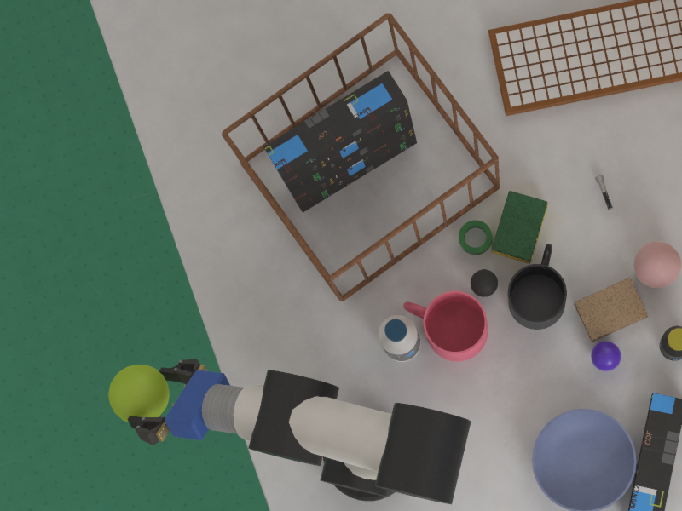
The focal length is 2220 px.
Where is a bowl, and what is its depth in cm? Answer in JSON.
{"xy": [584, 460], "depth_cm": 315.6}
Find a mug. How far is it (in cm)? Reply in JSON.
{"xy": [453, 324], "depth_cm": 320.0}
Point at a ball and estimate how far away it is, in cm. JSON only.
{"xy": [605, 356], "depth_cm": 313.7}
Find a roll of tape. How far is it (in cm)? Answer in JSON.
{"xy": [469, 226], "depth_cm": 320.4}
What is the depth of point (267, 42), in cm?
328.9
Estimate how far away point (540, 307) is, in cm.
319.3
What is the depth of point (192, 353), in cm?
403.1
